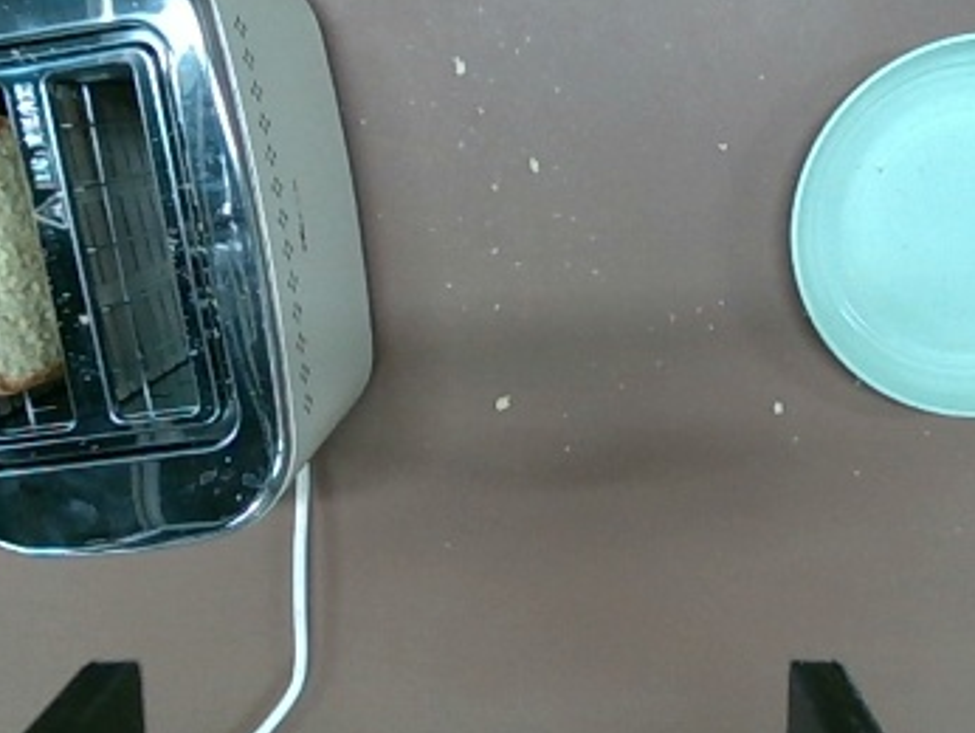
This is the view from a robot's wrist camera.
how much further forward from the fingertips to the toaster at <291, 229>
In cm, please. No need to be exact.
30 cm

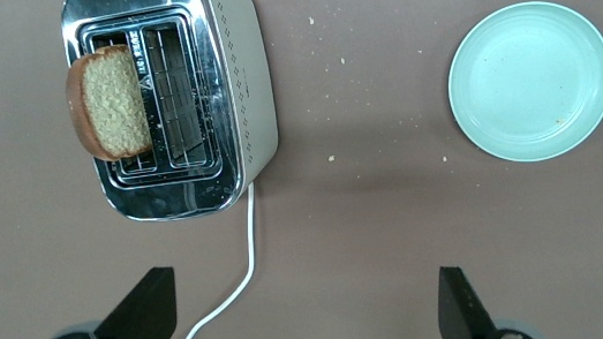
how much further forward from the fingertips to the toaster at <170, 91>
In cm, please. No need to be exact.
29 cm

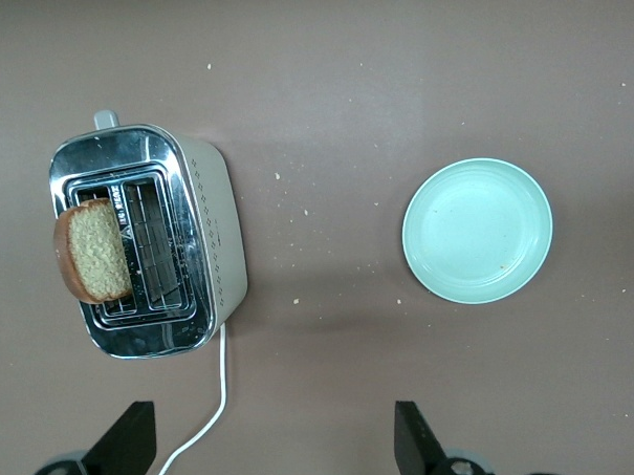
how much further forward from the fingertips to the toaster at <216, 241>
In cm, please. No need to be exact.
31 cm

